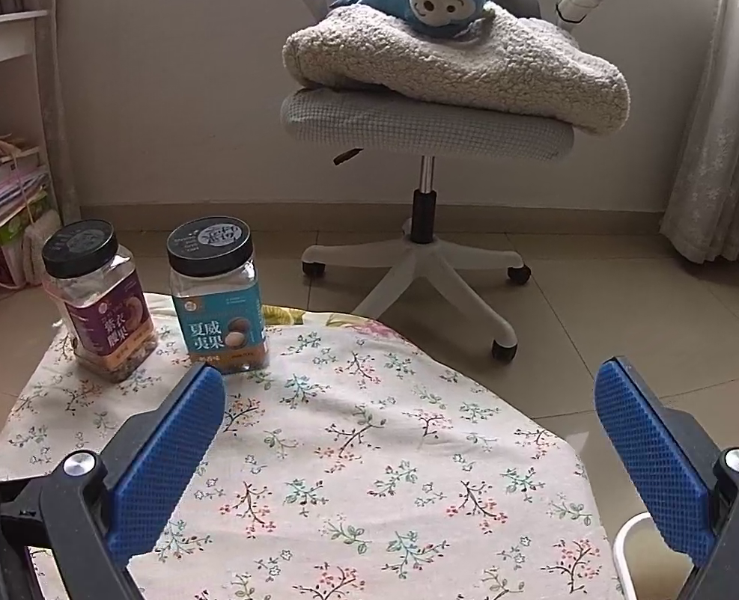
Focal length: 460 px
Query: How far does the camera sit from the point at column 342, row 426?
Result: 458 millimeters
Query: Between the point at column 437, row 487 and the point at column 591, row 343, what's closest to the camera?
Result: the point at column 437, row 487
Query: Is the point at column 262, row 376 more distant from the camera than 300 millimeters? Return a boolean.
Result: true
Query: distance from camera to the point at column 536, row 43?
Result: 571 millimeters
